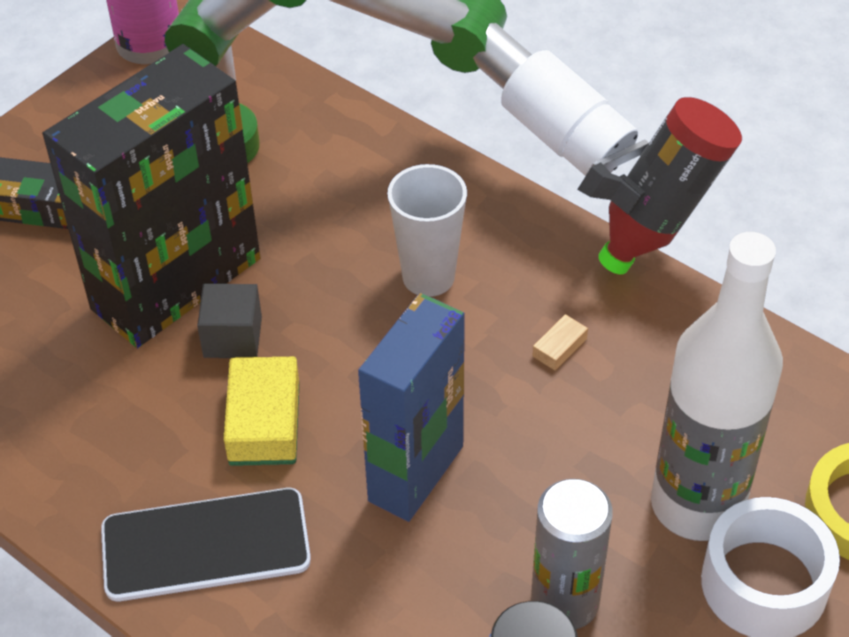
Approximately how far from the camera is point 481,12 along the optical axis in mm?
1419

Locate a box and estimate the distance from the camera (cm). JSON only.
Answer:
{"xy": [156, 192], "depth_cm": 128.3}

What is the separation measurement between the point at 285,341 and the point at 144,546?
235mm

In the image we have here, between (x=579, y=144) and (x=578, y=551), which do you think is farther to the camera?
(x=579, y=144)

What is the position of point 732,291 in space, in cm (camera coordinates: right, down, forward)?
(20.7, -1.8, 105.9)

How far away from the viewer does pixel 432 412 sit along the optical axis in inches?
47.36

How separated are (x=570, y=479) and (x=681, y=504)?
13.6 centimetres

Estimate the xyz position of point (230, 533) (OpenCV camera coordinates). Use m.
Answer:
(-0.154, 0.170, 1.249)

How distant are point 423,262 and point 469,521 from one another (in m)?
0.242

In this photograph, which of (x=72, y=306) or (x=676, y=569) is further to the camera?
(x=72, y=306)

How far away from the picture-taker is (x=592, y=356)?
137.0 centimetres

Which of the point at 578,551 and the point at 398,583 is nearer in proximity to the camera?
the point at 578,551

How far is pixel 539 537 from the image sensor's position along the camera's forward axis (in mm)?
1124

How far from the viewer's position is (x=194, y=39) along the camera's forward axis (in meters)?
1.399

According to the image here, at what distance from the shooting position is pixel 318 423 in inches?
52.25

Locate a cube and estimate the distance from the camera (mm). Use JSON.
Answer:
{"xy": [229, 320], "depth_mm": 1339}

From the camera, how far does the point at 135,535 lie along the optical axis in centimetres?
124.9

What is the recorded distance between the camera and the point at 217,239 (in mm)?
1380

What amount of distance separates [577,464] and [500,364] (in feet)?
0.402
